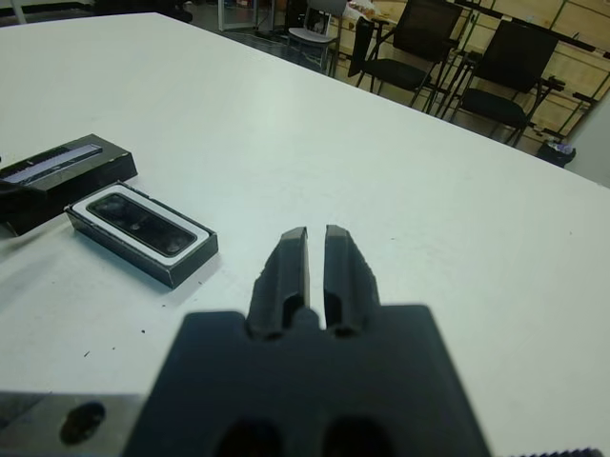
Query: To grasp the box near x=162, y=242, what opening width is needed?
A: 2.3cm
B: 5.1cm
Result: B
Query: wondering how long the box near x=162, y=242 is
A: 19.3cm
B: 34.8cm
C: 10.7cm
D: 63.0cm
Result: C
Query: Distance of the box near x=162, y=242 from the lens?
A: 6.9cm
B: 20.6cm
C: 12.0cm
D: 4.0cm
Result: B
